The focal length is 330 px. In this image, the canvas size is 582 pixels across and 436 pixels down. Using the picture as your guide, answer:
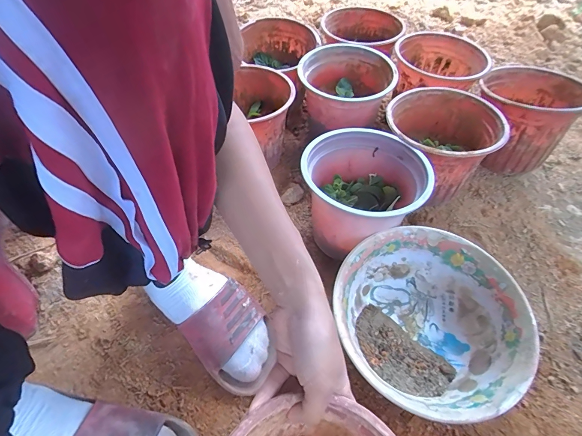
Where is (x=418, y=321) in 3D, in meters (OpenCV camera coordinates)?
(0.176, 0.143, 0.461)

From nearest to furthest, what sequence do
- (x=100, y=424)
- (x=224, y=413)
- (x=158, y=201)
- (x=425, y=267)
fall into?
(x=158, y=201) < (x=100, y=424) < (x=224, y=413) < (x=425, y=267)

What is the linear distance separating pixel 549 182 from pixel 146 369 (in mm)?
755

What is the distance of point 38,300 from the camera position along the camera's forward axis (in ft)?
1.49

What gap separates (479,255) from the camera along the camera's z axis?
43.6cm

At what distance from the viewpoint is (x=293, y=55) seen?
732 mm

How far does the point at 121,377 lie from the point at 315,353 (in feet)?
0.92

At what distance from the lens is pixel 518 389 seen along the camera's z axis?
13.61 inches

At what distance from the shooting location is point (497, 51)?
3.342ft

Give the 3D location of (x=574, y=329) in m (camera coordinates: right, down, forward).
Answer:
(0.401, 0.158, 0.473)

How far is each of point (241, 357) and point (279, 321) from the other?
0.13m

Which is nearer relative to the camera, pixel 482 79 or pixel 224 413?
pixel 224 413

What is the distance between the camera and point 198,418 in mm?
385

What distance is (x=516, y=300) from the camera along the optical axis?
0.40 m

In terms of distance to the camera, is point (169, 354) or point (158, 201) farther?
point (169, 354)

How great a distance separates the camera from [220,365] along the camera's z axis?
1.273 feet

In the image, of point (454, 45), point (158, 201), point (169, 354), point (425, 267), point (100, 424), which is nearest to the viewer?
point (158, 201)

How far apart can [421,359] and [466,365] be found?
0.06 m

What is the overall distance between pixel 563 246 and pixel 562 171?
192 millimetres

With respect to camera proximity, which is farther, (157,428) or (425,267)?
(425,267)

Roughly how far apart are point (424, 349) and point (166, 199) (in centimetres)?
39.0

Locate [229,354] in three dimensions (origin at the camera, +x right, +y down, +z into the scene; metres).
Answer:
(-0.073, 0.160, 0.391)

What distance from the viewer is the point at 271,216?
309mm
